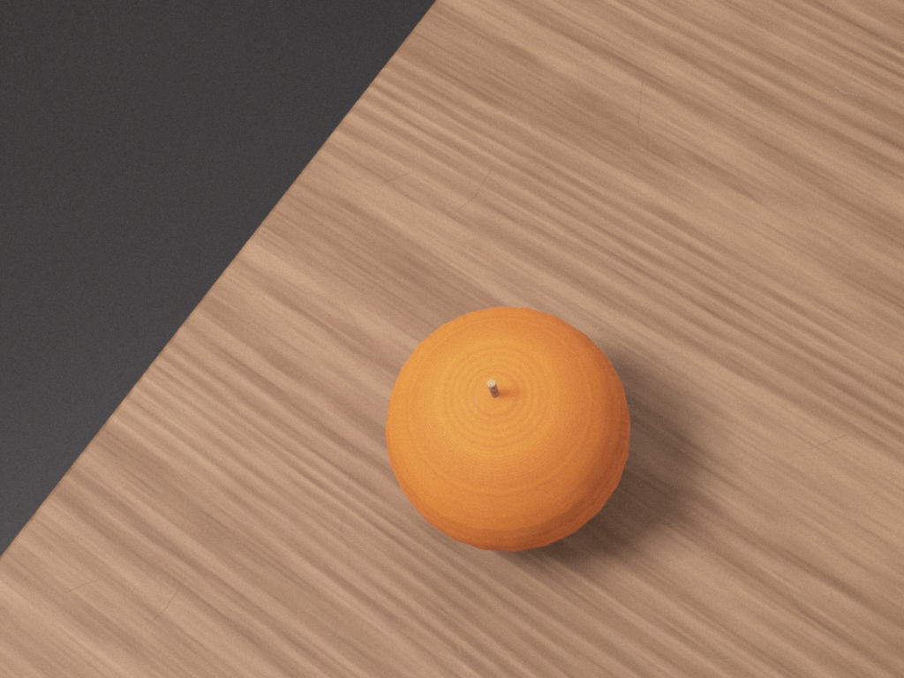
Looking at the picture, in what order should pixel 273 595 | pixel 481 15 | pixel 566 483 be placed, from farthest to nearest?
pixel 481 15 > pixel 273 595 > pixel 566 483

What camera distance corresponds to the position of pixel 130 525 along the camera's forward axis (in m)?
0.53

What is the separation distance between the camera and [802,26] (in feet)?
1.83

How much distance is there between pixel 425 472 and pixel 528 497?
3.2cm

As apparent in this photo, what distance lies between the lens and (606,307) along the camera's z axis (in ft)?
1.74

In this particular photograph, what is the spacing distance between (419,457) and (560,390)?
0.154 feet

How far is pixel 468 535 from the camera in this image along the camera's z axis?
1.528 feet

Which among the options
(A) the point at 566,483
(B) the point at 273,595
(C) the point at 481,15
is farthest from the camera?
(C) the point at 481,15

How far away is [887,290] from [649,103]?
4.32 inches

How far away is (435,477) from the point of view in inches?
17.93

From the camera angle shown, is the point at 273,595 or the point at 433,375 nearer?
the point at 433,375

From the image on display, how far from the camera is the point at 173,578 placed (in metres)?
0.52

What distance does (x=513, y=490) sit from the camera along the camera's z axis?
0.45m

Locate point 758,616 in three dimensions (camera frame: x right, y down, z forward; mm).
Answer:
(98, 89, 488)

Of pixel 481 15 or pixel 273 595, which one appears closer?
pixel 273 595

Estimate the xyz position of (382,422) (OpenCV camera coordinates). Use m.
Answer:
(-0.024, 0.029, 0.528)

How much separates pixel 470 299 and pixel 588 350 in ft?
0.27

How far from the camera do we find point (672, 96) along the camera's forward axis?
55.6 cm

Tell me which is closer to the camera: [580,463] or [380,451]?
[580,463]

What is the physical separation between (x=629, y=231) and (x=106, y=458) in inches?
7.95

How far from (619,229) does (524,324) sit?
0.09 m

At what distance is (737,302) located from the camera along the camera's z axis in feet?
1.72

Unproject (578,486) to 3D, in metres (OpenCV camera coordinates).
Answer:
(0.038, 0.044, 0.455)
